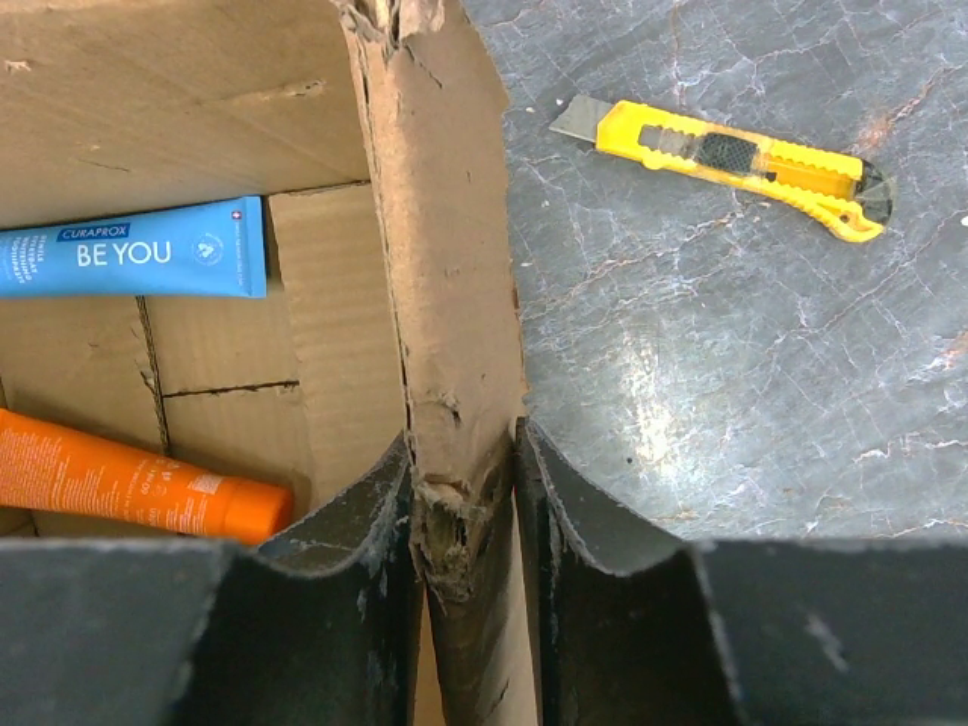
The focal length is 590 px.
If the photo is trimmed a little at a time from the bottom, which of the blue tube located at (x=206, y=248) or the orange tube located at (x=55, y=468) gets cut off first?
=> The orange tube.
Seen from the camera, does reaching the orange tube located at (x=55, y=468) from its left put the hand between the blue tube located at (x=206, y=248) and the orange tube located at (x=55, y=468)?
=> No.
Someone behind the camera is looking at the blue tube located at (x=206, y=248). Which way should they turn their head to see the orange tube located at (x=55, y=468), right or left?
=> Left.
